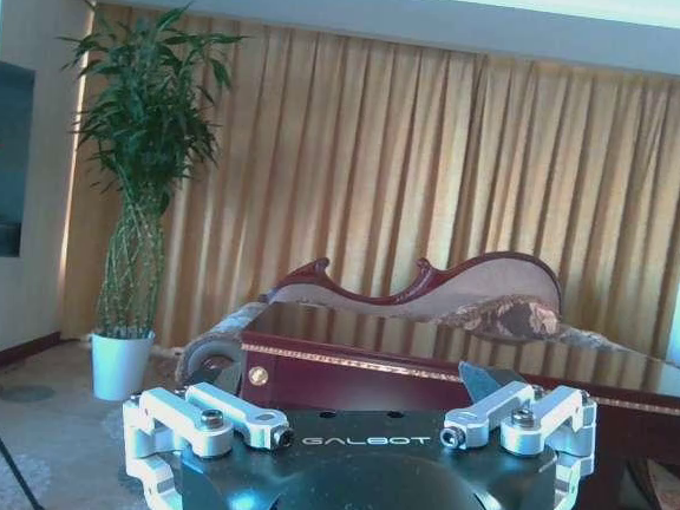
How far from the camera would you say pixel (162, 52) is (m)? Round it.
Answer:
About 2.48 m.
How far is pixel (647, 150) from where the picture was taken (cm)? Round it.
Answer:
Estimated at 317 cm.
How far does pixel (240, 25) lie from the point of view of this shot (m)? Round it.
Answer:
Somewhere near 3.12 m.
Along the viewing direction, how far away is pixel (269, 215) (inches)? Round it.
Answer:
Looks like 125 in.
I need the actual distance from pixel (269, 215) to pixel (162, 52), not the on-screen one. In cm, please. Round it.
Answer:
roughly 118 cm
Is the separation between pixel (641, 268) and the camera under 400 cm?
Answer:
yep
